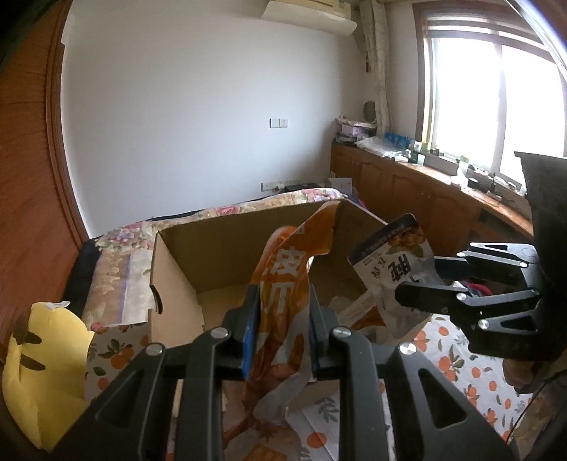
(1) If you measured from the camera, would point (247,144) or point (286,176) be closer?
Solution: Point (247,144).
(2) Distance of point (132,83) from the lens?
Solution: Around 1.1 m.
(3) So which is further, point (325,112) or point (124,209)?
Solution: Point (325,112).
(4) Point (185,186) — depth?
Solution: Around 1.7 m.
(5) Could you tell me how far apart point (286,176) and point (185,186) really are?
Solution: Around 1.0 m.
(6) how far between point (247,144) and point (325,112)
Solution: Around 0.8 m.
(7) Let me know the depth of point (192,276).
Solution: Around 0.3 m.
